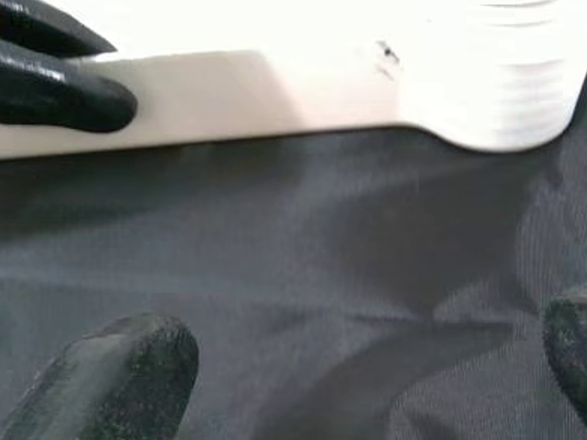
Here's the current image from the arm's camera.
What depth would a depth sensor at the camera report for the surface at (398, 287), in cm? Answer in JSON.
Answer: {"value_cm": 18}
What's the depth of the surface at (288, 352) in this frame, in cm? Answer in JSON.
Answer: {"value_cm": 17}
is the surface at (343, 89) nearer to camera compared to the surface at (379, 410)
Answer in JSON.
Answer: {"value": false}
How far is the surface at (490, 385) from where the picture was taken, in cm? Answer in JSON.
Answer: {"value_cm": 15}
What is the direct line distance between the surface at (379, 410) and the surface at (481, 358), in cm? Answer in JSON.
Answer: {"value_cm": 3}
